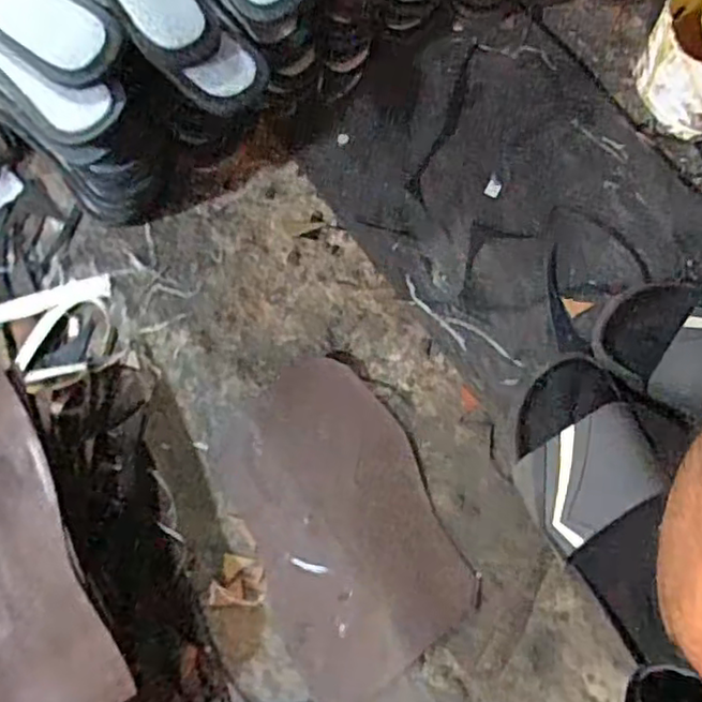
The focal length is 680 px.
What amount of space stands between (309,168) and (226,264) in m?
0.124

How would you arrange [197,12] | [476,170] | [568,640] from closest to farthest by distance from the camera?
[197,12], [568,640], [476,170]

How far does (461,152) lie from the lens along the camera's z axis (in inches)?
25.18

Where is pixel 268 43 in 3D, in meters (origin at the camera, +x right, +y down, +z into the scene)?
(-0.069, -0.259, 0.553)

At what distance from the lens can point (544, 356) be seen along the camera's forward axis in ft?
1.921

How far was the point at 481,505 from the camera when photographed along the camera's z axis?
1.911ft

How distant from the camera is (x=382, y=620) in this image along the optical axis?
22.64 inches

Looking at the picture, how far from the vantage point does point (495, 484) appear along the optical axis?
58.3 centimetres

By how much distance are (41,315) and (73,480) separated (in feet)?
0.526

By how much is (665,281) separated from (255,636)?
464 mm

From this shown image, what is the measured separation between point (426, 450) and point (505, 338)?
11.9cm

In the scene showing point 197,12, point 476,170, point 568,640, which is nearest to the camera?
point 197,12

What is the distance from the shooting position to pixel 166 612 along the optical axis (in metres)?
0.642

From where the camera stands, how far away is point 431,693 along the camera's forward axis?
0.558 metres

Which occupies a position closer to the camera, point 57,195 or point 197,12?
point 197,12

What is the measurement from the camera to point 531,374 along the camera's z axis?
584 mm

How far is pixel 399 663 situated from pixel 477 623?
68 millimetres

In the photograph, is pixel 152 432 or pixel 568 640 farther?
pixel 152 432

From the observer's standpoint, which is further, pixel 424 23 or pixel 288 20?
pixel 424 23

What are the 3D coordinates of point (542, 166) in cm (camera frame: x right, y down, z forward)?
(18.5, -17.7, 62.3)

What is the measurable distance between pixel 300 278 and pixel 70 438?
0.819 feet

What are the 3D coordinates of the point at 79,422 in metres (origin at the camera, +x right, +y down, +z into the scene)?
(-0.242, 0.060, 0.661)

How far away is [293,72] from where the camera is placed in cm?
61.8
